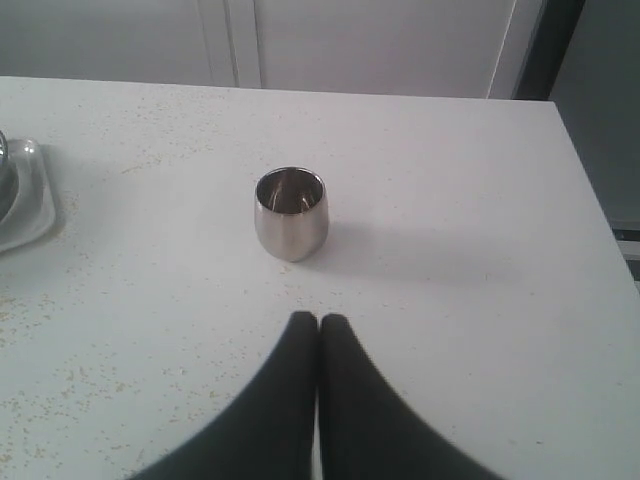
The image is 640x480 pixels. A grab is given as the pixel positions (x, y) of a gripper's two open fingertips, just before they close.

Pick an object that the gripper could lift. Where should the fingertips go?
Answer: [[245, 216], [336, 209]]

